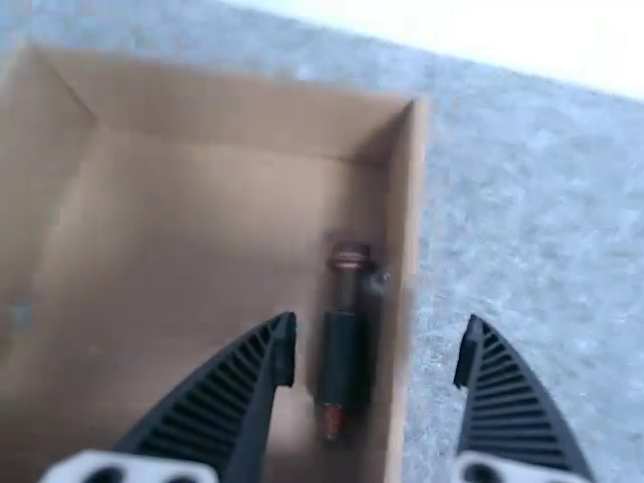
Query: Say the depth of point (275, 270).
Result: Judging by eye, point (275, 270) is 195 mm from the camera.
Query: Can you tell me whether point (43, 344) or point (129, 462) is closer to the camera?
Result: Checking point (43, 344) against point (129, 462), the one with less depth is point (129, 462).
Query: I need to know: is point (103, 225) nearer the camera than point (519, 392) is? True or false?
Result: false
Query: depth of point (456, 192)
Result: In camera coordinates, point (456, 192) has a depth of 213 mm.
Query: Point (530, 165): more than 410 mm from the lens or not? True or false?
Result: false
